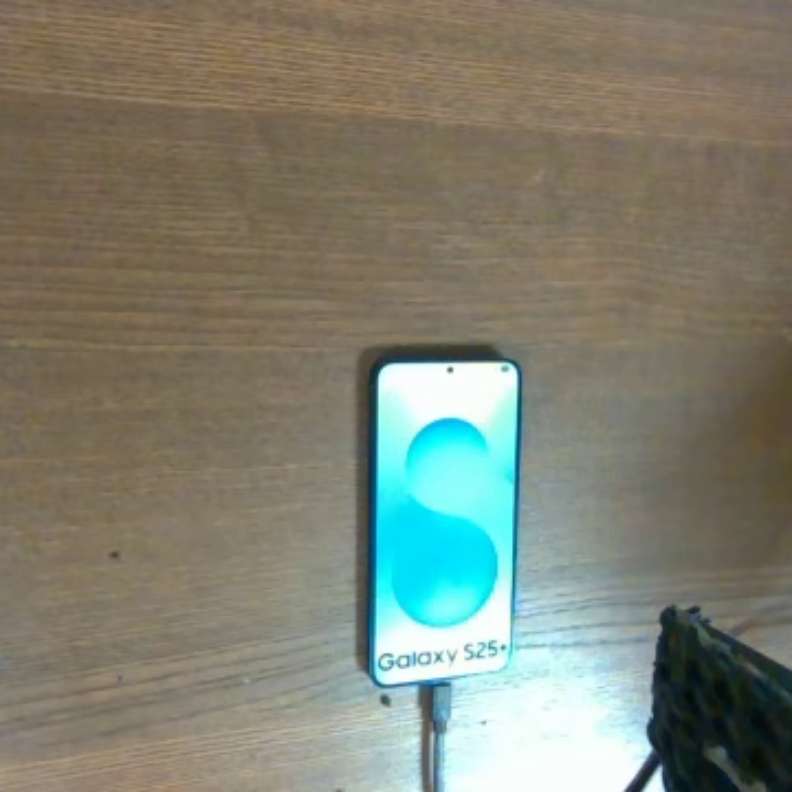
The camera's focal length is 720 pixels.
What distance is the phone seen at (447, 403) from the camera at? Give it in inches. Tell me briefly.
Depth: 13.3 inches.
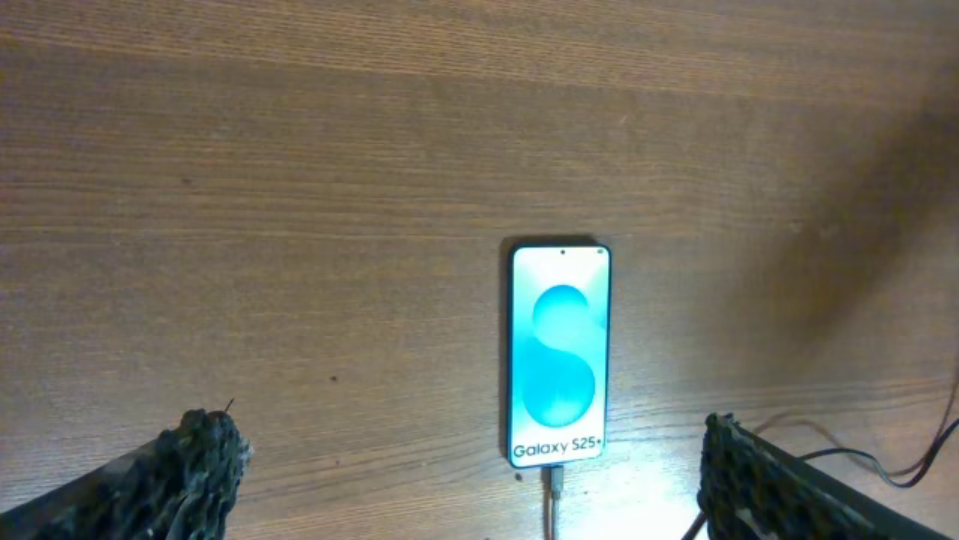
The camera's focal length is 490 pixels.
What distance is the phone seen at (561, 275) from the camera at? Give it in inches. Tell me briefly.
Depth: 13.3 inches.
